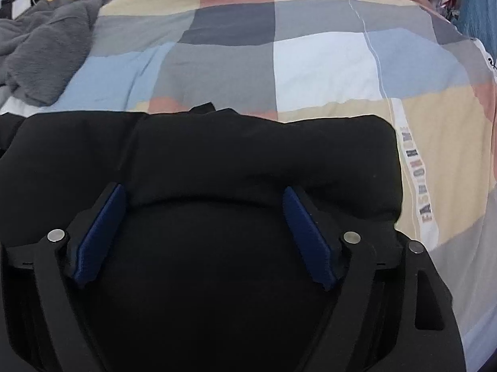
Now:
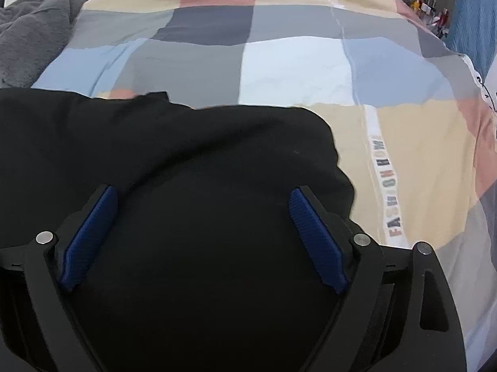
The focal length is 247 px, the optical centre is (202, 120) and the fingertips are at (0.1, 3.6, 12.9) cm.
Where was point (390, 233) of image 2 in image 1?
[423, 219]
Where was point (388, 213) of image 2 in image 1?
[419, 200]
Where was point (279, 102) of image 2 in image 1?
[313, 101]
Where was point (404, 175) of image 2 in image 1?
[431, 163]
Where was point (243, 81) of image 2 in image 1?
[277, 81]
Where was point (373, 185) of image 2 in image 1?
[406, 175]
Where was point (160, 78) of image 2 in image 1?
[197, 84]
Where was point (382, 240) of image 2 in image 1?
[417, 226]
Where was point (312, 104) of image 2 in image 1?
[345, 101]
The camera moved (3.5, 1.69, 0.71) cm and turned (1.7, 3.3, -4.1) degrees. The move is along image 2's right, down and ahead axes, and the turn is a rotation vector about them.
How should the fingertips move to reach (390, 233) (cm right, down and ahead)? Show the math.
Match in image 1: (423, 219)
Lens distortion: too large to triangulate
Estimated depth ≈ 17.4 cm
Right of the camera ≈ 19.1 cm
Down from the camera ≈ 11.4 cm
From the fingertips = (right, down, depth) - fingertips = (19.1, 11.4, 17.4) - (0.1, 3.6, 12.9) = (19.0, 7.8, 4.5) cm
Would closing now pinch that exact spot? no
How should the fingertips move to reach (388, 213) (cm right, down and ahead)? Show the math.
Match in image 1: (419, 200)
Lens distortion: too large to triangulate
Estimated depth ≈ 19.1 cm
Right of the camera ≈ 19.6 cm
Down from the camera ≈ 9.8 cm
From the fingertips = (right, down, depth) - fingertips = (19.6, 9.8, 19.1) - (0.1, 3.6, 12.9) = (19.5, 6.2, 6.2) cm
Would closing now pinch that exact spot? no
